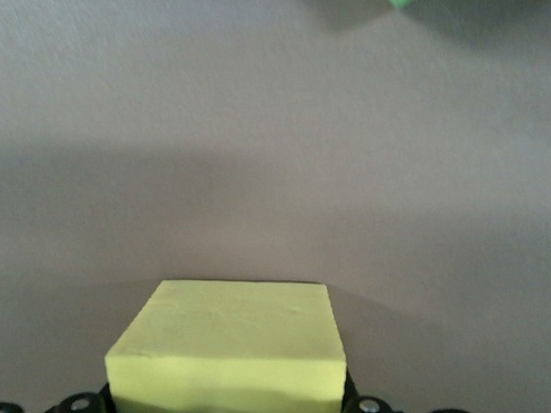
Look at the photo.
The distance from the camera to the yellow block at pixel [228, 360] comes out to 4.4 inches.
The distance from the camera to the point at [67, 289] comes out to 6.7 inches.
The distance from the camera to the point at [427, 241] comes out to 6.4 inches.
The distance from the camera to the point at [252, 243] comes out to 6.5 inches.
